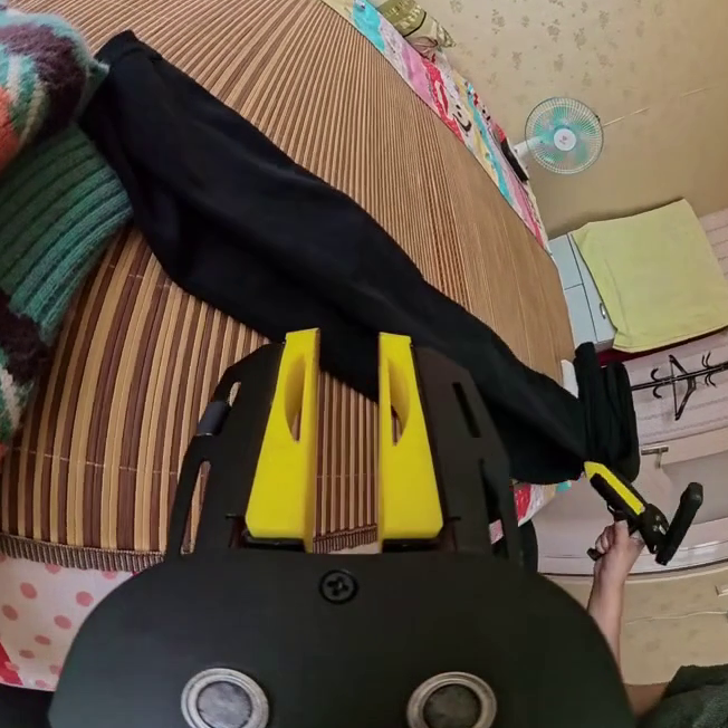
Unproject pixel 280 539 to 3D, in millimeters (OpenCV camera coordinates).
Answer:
(-18, 39, 62)

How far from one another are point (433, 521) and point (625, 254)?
2441mm

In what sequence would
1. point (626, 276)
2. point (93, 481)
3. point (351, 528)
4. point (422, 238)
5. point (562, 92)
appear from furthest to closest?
point (626, 276)
point (562, 92)
point (422, 238)
point (351, 528)
point (93, 481)

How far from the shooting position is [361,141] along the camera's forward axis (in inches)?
12.64

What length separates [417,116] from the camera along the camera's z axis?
0.499 m

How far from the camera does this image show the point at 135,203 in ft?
0.401

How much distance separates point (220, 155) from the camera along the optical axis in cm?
15.8

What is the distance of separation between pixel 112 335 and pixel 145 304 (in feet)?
0.079

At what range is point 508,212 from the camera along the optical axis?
805 mm

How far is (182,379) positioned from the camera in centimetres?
14.5

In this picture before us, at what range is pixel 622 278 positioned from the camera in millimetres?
1601

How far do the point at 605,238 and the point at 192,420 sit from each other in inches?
97.67

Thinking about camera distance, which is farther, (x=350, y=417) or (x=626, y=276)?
(x=626, y=276)

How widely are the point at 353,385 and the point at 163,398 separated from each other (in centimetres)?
13.8

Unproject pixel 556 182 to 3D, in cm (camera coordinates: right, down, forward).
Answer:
(118.6, -107.1, 150.6)

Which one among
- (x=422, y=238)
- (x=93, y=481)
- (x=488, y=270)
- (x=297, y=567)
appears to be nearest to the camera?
(x=297, y=567)

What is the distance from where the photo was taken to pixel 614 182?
140.5cm

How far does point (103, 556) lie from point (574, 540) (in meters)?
2.873

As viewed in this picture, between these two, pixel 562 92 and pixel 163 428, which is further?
pixel 562 92

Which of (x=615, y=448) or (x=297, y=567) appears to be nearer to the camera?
(x=297, y=567)

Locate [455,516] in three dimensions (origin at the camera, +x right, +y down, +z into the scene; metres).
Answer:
(0.021, 0.035, 0.066)

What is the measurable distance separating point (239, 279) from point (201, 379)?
0.062 meters

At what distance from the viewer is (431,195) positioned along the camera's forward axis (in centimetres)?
44.3
